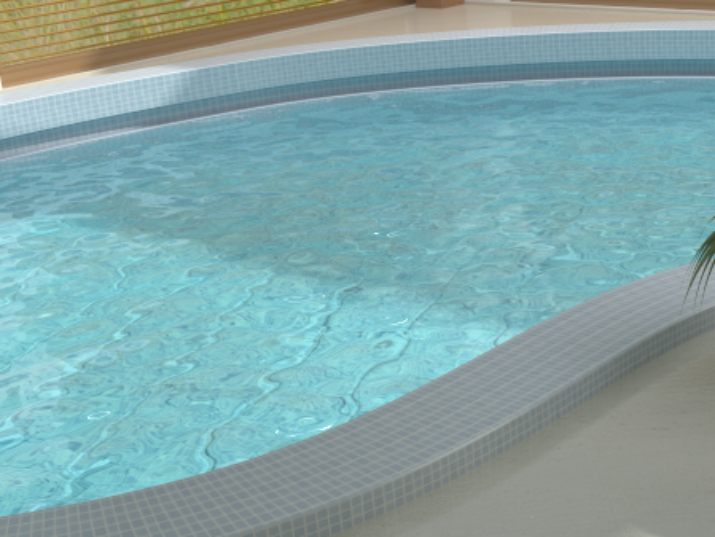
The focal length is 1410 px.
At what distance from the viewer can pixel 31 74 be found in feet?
32.4

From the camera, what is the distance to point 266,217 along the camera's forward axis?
7.01 metres

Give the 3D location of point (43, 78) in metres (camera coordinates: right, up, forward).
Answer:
(-2.15, 1.30, 9.95)

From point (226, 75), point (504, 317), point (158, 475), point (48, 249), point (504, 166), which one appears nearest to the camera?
point (158, 475)

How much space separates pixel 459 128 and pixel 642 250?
9.25 ft

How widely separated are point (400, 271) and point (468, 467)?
251 centimetres

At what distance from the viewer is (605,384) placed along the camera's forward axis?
12.9ft

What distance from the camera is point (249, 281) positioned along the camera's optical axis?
19.8 ft

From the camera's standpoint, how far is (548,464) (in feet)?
11.6

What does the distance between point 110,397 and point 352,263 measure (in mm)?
1543

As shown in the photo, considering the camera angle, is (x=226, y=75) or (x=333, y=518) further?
(x=226, y=75)

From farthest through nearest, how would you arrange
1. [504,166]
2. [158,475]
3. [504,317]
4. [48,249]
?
1. [504,166]
2. [48,249]
3. [504,317]
4. [158,475]

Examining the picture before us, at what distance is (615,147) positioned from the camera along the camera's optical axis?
7797 millimetres

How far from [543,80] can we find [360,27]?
1.98 metres

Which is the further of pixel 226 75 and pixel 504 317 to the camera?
pixel 226 75

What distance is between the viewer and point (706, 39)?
9.41 metres

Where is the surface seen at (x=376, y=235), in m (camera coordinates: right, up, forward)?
(0.09, 0.15, 6.55)

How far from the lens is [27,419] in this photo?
482 cm

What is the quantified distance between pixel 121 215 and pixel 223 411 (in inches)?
109

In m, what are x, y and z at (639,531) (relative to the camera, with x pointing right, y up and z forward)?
(0.64, -0.60, 3.16)

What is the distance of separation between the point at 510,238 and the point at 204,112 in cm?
384

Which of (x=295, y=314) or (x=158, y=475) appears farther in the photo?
(x=295, y=314)

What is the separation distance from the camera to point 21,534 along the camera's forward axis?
328cm
